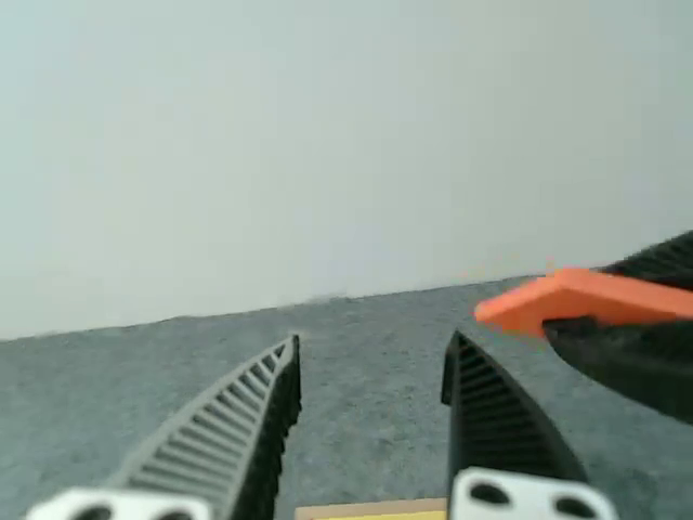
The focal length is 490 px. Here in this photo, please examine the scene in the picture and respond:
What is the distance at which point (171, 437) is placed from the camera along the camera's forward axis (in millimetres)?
88

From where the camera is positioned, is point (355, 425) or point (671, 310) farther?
point (355, 425)

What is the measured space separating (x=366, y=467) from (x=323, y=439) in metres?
0.044

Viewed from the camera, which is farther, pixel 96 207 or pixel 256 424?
pixel 96 207

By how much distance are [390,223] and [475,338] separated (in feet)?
0.542

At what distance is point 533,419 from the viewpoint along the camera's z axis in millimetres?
90

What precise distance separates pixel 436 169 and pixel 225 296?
0.291 m

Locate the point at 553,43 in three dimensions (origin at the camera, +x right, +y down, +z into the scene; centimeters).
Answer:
(22.0, -22.9, 51.6)

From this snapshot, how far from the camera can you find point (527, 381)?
0.451 meters

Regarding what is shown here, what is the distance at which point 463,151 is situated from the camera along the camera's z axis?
0.555m

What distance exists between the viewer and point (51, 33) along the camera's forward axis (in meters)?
0.454

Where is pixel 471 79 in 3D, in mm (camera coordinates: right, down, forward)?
(135, -194, 522)

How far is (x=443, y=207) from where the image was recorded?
0.581 meters

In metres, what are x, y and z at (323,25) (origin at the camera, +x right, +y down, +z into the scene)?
(-0.021, -0.233, 0.484)

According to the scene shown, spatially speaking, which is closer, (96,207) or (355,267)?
(96,207)

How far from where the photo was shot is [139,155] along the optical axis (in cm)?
51.3

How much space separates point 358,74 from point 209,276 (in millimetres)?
283

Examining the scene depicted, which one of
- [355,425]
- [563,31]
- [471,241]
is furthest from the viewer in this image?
[471,241]

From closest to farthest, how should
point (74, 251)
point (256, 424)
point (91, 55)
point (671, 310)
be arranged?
point (256, 424) < point (671, 310) < point (91, 55) < point (74, 251)

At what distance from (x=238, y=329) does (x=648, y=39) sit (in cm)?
54.3

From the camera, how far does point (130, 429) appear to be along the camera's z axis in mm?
412

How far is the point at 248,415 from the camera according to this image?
0.094 meters

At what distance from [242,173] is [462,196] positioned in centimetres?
25.7
